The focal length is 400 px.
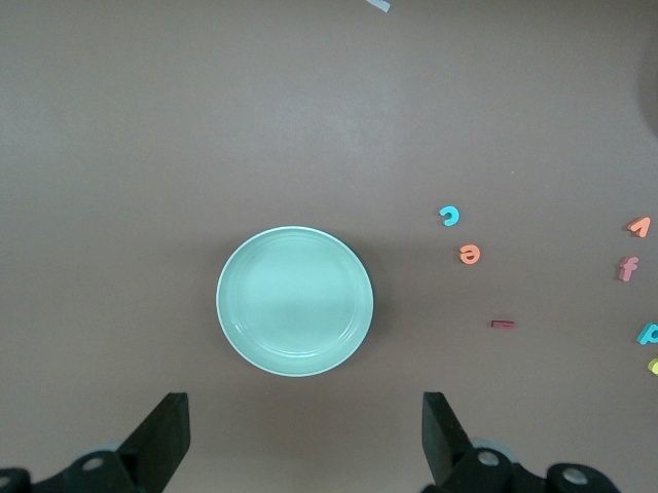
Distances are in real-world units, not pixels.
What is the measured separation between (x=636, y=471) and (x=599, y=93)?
0.529 meters

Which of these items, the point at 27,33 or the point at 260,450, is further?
the point at 260,450

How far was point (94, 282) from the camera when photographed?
52.5cm

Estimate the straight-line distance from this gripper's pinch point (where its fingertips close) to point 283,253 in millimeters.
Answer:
356

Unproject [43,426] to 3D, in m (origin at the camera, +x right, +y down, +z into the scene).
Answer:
(-0.413, 0.252, 0.565)

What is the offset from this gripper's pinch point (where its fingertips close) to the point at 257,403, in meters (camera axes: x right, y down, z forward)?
(-0.094, 0.151, 0.391)

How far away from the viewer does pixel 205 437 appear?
566 millimetres

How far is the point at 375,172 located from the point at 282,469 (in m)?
0.443

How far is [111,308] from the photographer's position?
20.94 inches

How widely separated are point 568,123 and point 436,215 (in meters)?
0.192

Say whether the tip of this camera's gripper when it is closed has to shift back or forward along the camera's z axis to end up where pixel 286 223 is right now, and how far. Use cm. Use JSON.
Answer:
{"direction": "forward", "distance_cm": 34.5}

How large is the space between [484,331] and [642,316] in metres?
0.210

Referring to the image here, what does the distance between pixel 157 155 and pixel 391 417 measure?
468 millimetres

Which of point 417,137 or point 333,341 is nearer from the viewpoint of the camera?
point 417,137

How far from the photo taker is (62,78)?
0.478 m

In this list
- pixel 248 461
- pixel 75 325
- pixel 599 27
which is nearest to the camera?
pixel 599 27

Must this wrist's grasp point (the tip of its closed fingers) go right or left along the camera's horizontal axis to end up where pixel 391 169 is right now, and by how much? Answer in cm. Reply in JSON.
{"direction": "right", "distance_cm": 8.4}

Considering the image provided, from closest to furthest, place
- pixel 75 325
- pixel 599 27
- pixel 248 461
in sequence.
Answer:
pixel 599 27
pixel 75 325
pixel 248 461

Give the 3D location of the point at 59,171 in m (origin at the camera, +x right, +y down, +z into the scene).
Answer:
(-0.345, -0.101, 0.498)

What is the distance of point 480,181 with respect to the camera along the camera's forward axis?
1.630ft

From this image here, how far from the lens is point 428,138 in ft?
1.601

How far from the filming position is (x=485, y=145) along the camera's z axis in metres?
0.489

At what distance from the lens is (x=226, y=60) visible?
473mm

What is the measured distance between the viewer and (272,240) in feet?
1.651

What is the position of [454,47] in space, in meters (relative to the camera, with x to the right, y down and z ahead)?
(0.145, -0.241, 0.468)

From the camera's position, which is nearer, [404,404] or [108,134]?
[108,134]

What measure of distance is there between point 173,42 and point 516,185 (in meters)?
0.452
